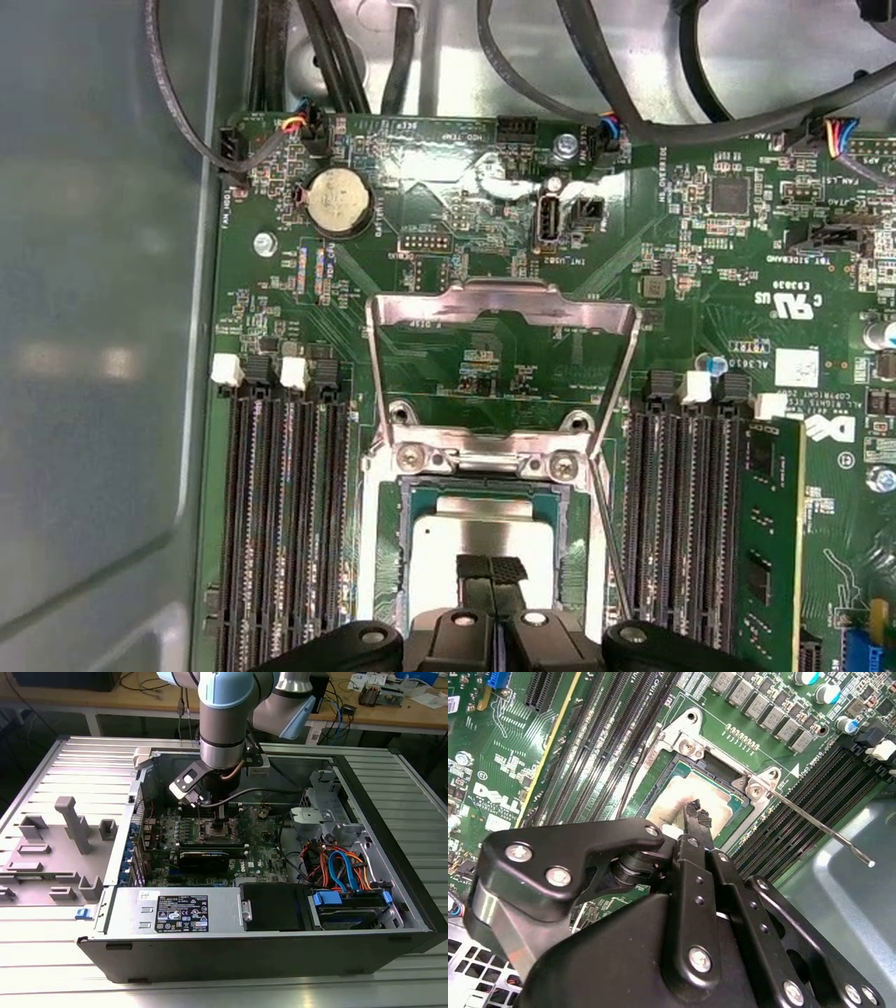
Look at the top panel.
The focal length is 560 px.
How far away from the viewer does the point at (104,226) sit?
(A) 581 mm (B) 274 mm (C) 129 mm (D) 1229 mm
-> C
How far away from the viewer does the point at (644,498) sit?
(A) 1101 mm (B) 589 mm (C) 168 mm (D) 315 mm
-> C
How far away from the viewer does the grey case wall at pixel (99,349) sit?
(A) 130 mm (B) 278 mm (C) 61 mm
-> A
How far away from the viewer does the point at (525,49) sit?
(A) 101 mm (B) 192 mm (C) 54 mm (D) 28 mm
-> B
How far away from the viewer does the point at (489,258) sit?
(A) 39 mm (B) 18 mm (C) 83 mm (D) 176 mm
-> D
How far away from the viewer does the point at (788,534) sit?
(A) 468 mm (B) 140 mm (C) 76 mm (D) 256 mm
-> B
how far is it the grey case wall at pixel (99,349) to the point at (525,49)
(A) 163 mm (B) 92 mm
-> A
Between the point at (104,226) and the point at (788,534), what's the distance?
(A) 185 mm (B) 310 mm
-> A
